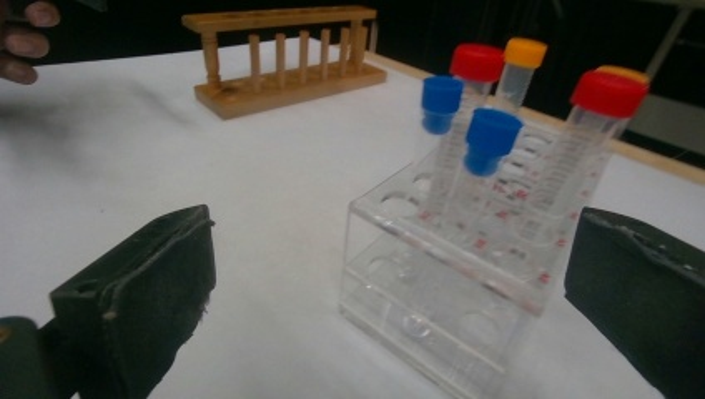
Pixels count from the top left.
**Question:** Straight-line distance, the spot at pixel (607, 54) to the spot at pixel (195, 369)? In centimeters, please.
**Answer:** Between the spot at pixel (607, 54) and the spot at pixel (195, 369), the distance is 224.1 centimeters.

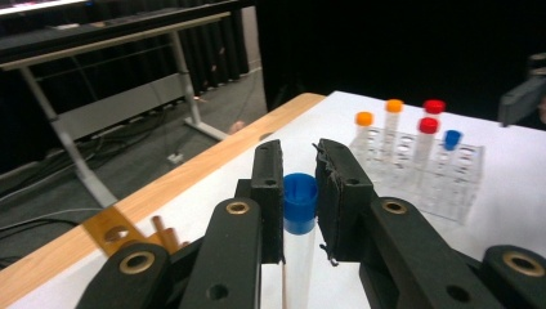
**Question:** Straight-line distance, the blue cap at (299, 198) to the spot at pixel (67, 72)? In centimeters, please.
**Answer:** Between the blue cap at (299, 198) and the spot at pixel (67, 72), the distance is 200.8 centimeters.

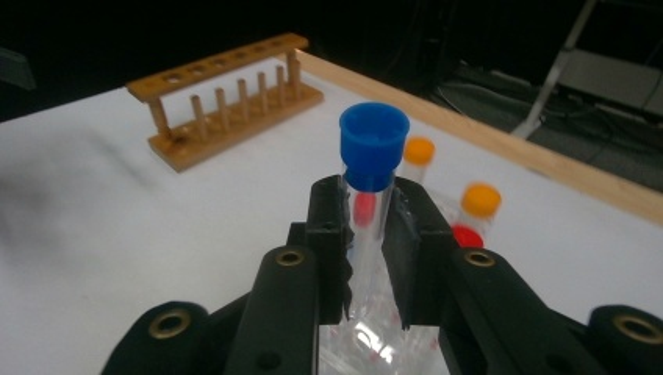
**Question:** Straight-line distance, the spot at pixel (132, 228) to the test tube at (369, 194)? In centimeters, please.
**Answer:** Between the spot at pixel (132, 228) and the test tube at (369, 194), the distance is 32.1 centimeters.

